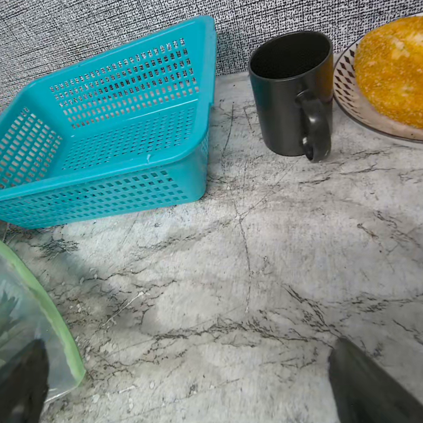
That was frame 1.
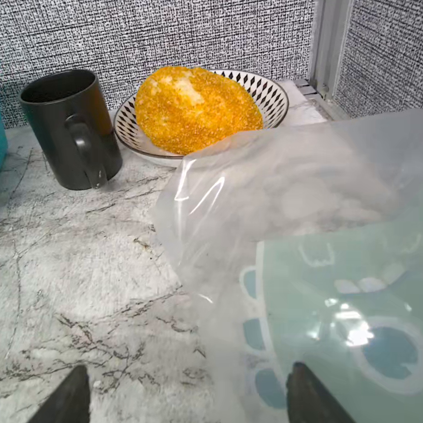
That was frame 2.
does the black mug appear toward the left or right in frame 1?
right

